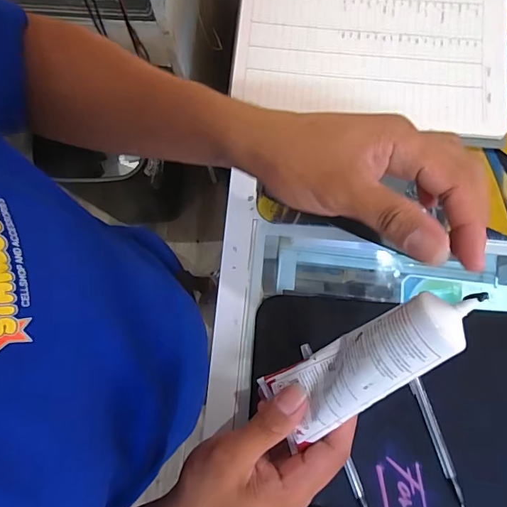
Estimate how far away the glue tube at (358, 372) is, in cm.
25.7
